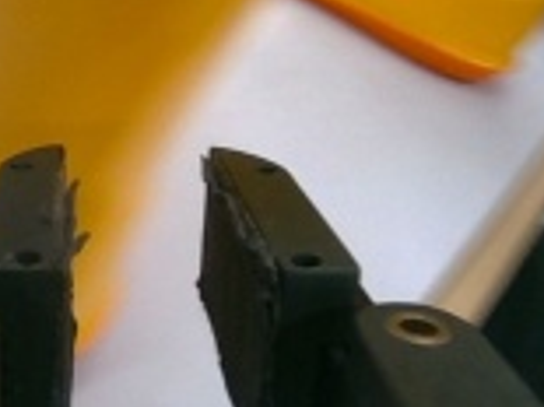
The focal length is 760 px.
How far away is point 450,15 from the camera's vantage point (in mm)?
389

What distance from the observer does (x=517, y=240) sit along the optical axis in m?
0.335

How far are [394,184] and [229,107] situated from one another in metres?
0.071

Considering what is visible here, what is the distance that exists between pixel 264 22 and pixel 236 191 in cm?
26.2

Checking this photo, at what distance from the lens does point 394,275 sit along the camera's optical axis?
27.4 cm

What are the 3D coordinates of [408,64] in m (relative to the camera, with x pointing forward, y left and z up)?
(0.394, -0.062, 0.067)

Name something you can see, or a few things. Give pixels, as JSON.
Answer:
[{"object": "boot", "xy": [47, 29]}]

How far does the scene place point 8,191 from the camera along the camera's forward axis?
94mm

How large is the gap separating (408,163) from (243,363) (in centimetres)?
24.6

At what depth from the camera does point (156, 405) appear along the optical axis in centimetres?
18.8

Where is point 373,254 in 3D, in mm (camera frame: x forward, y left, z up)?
(277, -33, -18)

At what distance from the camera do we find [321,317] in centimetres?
8.6

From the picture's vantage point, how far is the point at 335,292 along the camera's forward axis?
3.37 inches

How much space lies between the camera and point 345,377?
8.3 centimetres
